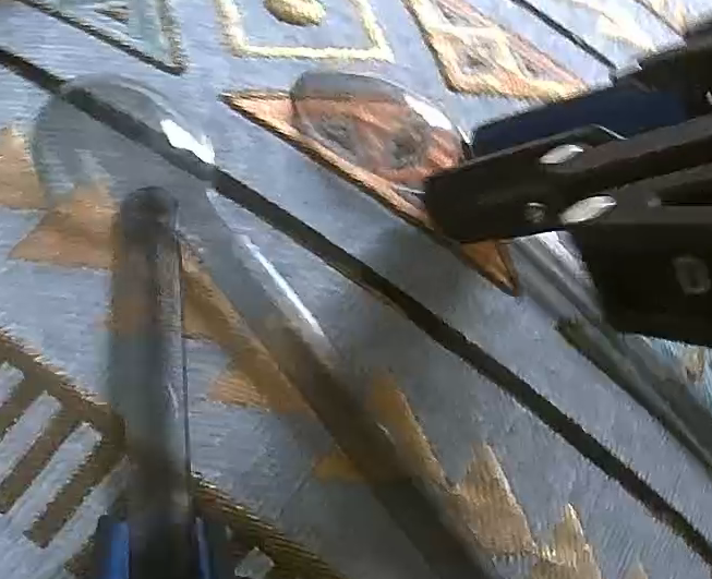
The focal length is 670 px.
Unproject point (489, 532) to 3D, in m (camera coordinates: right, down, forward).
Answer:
(0.031, 0.050, 0.136)

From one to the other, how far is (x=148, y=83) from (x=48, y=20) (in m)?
0.038

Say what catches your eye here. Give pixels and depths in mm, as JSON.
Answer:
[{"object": "dark utensil handle", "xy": [153, 349], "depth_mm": 131}]

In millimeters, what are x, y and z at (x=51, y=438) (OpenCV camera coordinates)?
(-58, 29, 118)

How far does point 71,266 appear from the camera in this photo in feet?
0.440

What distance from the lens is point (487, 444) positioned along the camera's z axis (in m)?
0.144

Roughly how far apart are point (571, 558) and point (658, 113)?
9.7cm

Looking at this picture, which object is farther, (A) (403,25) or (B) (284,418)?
(A) (403,25)

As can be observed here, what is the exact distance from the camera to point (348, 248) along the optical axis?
154mm

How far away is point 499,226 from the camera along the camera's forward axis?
0.137 meters

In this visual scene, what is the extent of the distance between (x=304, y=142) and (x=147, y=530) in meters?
0.098

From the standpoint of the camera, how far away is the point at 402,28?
19.2 cm

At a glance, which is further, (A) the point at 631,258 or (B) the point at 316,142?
(B) the point at 316,142

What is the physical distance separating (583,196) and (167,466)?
0.091 m

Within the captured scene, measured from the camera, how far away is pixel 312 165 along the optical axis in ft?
0.527

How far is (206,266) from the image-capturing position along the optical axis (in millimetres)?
142

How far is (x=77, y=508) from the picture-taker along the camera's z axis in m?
0.114

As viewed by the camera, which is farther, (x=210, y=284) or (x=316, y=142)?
(x=316, y=142)
